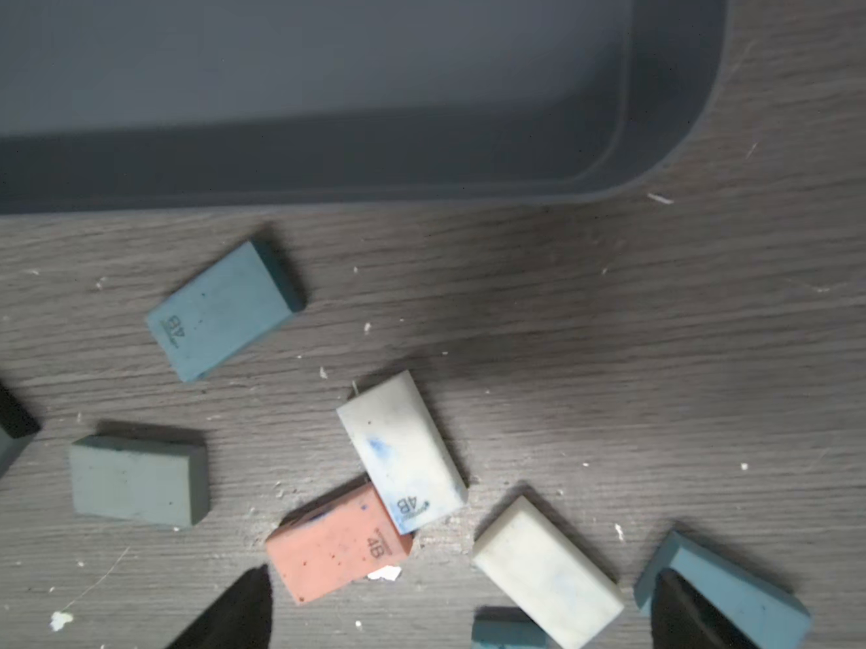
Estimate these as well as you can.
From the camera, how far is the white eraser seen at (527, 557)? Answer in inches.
5.5 inches
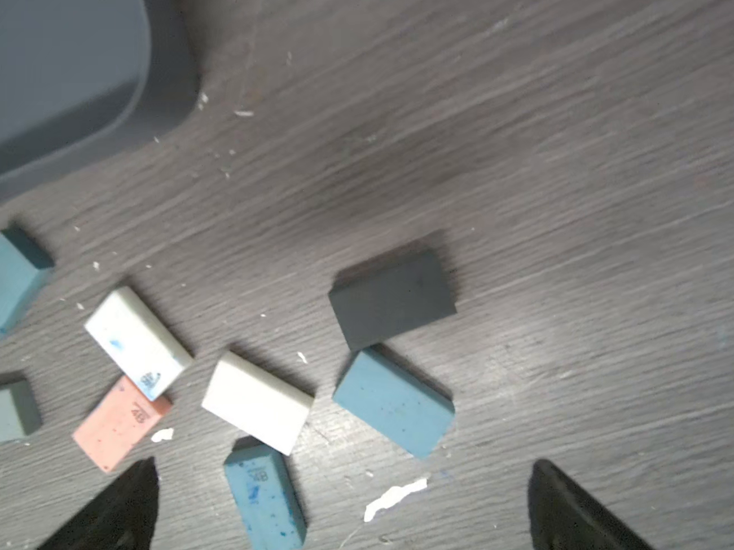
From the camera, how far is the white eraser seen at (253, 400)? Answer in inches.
6.5 inches
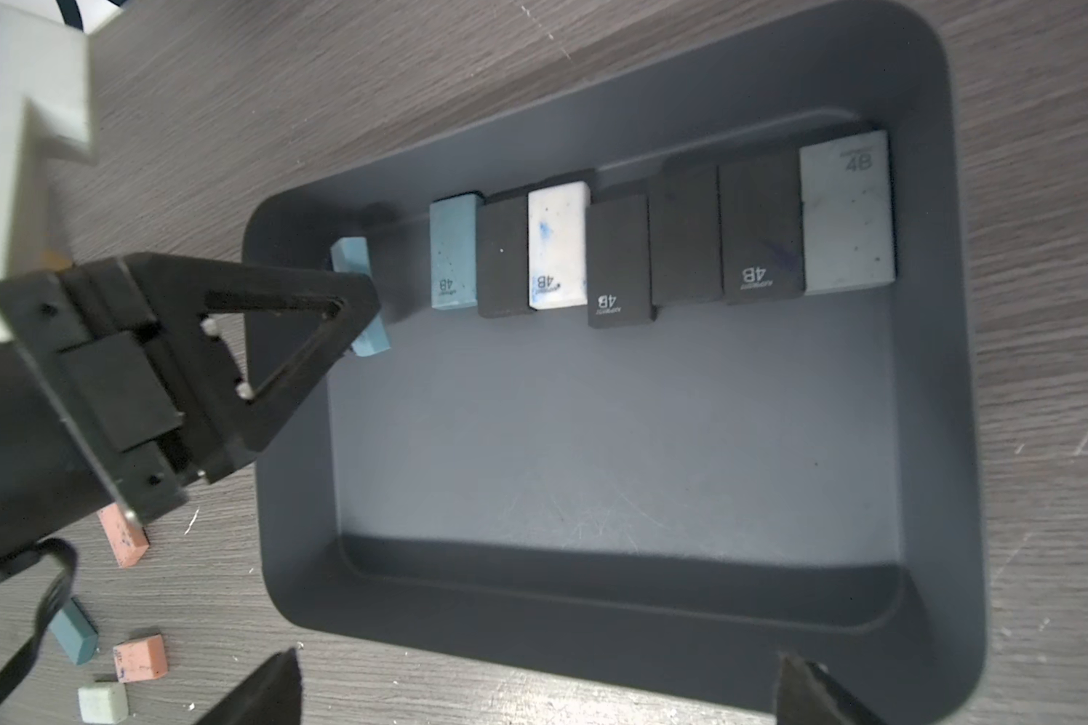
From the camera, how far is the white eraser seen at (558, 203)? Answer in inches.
7.8 inches
